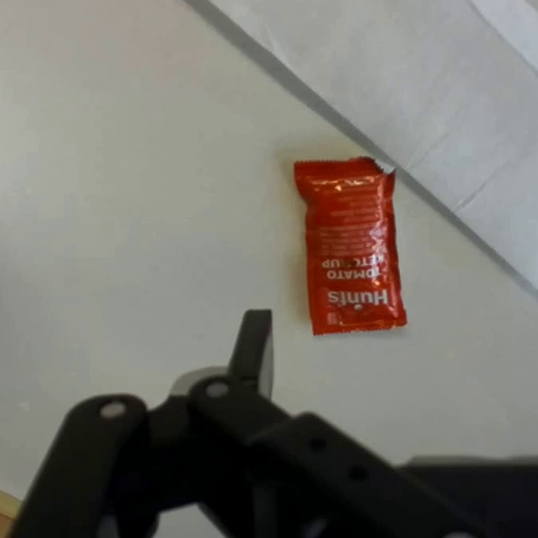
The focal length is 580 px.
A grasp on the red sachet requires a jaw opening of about three centimetres.
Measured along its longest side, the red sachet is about seven centimetres.
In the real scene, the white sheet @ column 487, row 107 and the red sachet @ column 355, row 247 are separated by seven centimetres, point to point.
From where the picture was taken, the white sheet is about twenty-one centimetres away.
